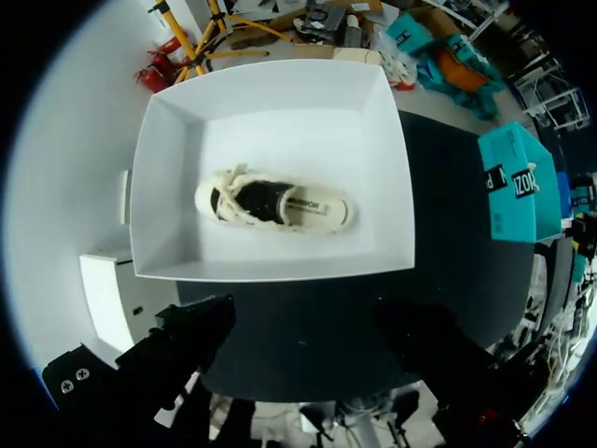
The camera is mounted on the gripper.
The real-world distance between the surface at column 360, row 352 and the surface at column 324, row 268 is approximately 25 centimetres.
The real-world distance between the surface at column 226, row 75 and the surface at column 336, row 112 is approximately 22 centimetres.
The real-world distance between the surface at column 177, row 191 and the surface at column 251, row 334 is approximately 32 centimetres.
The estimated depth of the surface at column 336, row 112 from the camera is 34 centimetres.
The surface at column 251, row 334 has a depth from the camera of 34 centimetres.
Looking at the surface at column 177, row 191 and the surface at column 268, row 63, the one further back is the surface at column 177, row 191.
